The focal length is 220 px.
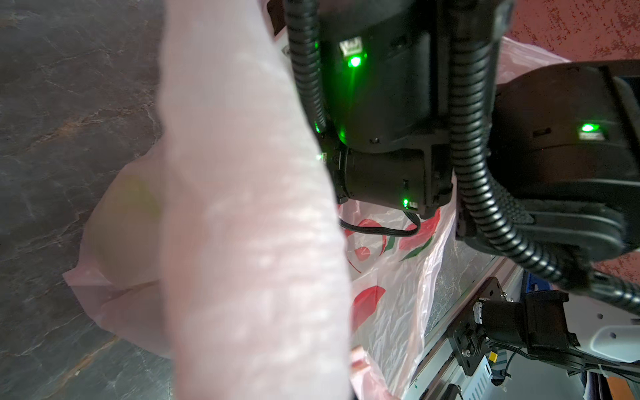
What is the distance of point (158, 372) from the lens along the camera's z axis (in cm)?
18.5

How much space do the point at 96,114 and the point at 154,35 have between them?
0.370ft

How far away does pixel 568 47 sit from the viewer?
1.504 ft

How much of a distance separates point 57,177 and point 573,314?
55.4 centimetres

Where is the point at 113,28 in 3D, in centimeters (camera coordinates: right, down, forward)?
(-21.5, -16.8, 23.6)

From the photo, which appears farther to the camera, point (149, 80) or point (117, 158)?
point (149, 80)

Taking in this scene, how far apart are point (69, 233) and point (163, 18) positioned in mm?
243

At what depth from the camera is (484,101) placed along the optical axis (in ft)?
0.23

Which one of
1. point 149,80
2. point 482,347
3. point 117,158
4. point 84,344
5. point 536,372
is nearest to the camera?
point 84,344

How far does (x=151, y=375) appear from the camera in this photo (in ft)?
0.60

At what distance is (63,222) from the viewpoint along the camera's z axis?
180mm

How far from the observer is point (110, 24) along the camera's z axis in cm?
23.6

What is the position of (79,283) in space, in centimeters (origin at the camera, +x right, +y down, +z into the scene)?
(-18.5, 6.2, 17.4)

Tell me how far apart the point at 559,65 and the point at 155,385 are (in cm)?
31.5

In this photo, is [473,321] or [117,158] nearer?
[117,158]

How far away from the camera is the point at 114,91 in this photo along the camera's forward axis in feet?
0.73

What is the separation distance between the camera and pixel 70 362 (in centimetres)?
16.3

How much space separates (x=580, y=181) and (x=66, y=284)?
30.6 cm

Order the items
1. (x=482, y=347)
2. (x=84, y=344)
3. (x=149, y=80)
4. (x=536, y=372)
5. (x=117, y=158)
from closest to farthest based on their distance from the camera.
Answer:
(x=84, y=344) → (x=117, y=158) → (x=149, y=80) → (x=482, y=347) → (x=536, y=372)

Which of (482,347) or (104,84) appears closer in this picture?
(104,84)

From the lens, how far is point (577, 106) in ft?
0.27

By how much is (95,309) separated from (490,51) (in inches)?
10.79

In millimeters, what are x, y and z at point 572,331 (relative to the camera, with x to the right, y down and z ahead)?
(304, 148, 267)
